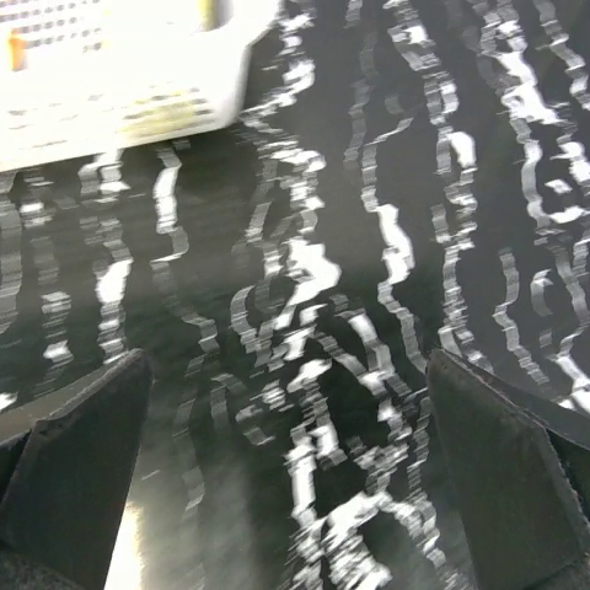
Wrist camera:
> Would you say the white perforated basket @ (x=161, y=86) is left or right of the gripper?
Left
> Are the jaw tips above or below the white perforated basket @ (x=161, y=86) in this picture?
Below
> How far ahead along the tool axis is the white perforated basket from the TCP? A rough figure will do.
18 cm
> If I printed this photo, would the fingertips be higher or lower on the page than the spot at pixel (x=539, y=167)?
Lower
